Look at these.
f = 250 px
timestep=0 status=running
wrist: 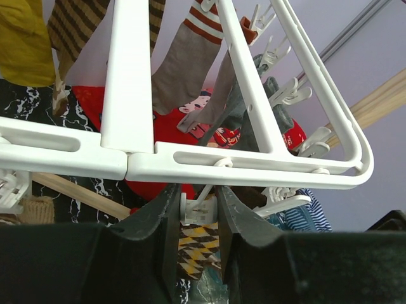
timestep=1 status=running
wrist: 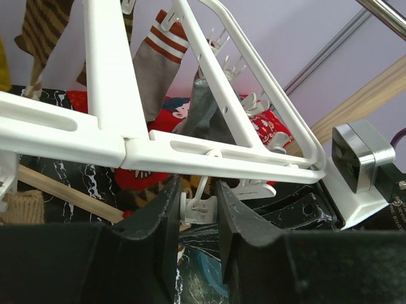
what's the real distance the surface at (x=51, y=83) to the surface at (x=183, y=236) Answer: 64.3 centimetres.
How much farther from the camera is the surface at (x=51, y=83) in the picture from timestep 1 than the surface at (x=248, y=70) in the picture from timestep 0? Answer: 46.0 centimetres.
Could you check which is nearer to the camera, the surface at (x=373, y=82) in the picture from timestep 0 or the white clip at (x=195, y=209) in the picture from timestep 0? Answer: The white clip at (x=195, y=209) in the picture from timestep 0.
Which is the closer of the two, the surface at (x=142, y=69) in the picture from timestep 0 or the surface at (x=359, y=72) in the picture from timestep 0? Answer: The surface at (x=142, y=69) in the picture from timestep 0.
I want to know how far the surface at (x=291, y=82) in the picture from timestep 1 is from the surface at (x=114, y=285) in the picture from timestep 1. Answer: 105.6 centimetres.
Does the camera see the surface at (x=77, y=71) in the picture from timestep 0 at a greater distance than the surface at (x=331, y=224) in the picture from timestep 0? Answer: Nope.
